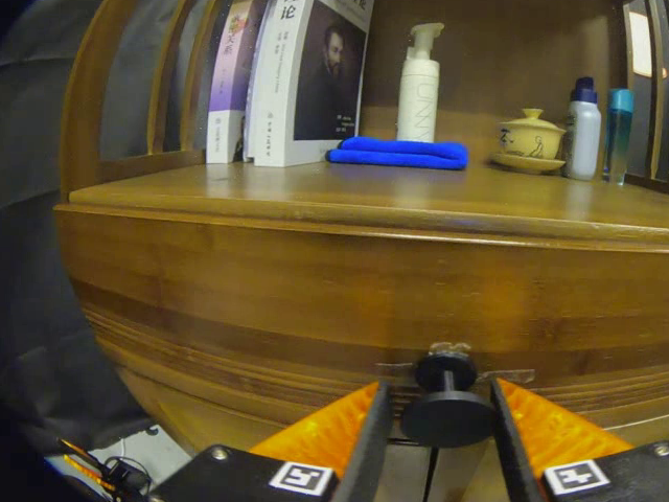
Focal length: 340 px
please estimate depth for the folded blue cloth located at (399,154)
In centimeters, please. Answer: Estimated at 32 centimeters.
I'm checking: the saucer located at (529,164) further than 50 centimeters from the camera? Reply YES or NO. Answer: NO.
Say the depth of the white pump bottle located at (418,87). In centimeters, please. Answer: 33 centimeters from the camera.
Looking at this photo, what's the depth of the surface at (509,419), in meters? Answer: Estimated at 0.09 meters.
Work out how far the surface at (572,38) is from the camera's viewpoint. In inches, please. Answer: 13 inches, roughly.
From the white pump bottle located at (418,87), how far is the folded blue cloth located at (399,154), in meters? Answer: My estimate is 0.10 meters.
